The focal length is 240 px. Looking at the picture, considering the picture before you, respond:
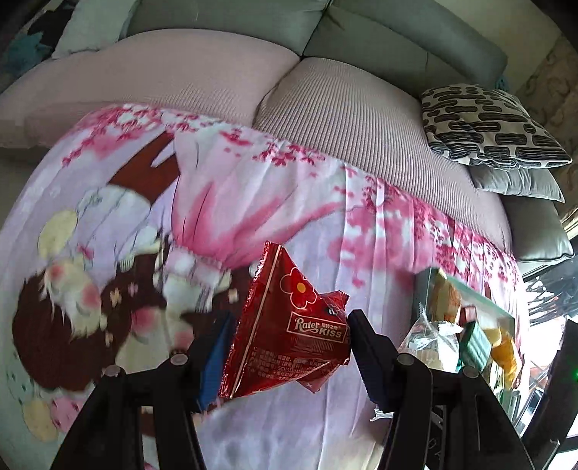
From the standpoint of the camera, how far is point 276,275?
0.102 metres

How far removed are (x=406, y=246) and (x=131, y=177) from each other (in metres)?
0.366

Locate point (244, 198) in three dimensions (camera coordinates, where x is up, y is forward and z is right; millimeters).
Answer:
(41, 262, -50)

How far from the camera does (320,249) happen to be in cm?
26.0

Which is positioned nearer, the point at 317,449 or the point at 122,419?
the point at 122,419

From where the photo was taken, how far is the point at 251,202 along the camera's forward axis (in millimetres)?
263

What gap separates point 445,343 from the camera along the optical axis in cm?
13.5

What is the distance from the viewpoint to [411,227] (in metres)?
0.320

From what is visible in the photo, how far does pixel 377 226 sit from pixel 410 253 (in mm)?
62

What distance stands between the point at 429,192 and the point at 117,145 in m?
0.531

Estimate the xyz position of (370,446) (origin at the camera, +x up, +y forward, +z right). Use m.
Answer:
(-0.225, 0.164, 0.089)

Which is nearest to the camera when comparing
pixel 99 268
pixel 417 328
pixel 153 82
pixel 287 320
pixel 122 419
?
pixel 122 419

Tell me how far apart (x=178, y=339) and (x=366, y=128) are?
1.481 feet

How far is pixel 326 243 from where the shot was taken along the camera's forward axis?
26.5 cm

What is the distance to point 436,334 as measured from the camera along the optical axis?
14.0cm

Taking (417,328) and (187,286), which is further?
(187,286)

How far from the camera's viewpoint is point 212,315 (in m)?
0.197

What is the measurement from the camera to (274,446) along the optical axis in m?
0.151

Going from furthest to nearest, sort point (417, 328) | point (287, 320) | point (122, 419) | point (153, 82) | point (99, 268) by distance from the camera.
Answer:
point (153, 82)
point (99, 268)
point (417, 328)
point (287, 320)
point (122, 419)

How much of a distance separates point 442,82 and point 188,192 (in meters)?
0.889

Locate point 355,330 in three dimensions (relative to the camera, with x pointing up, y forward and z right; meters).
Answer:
(-0.041, 0.093, 0.029)

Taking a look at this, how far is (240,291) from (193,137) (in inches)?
8.55

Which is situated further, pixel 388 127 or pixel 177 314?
pixel 388 127
